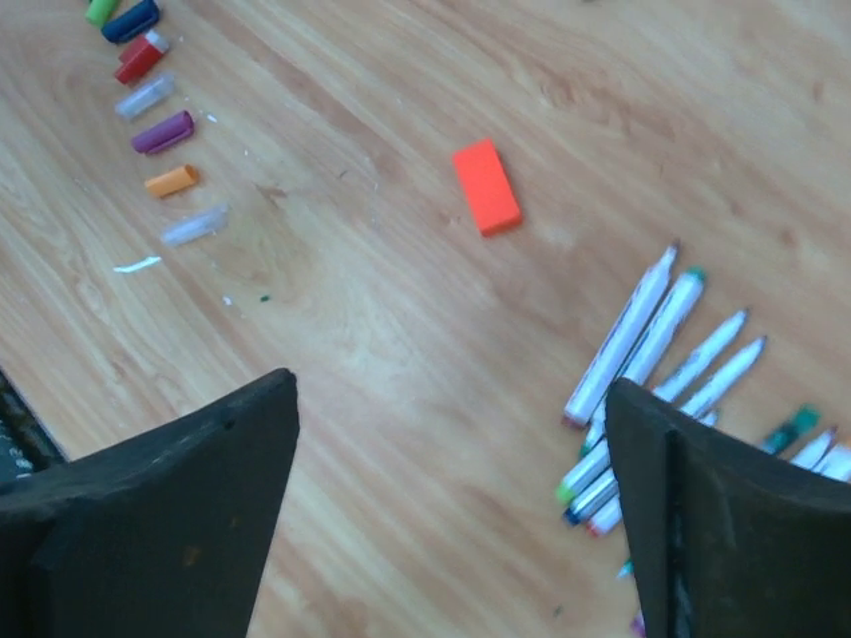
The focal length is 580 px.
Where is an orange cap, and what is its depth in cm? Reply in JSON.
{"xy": [173, 181], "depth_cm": 36.0}
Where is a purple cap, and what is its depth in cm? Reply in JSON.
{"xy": [173, 130], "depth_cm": 36.7}
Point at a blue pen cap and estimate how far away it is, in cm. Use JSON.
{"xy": [122, 32], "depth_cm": 39.5}
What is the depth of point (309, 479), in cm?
31.5
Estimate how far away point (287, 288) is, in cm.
34.0
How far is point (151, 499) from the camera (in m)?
0.081
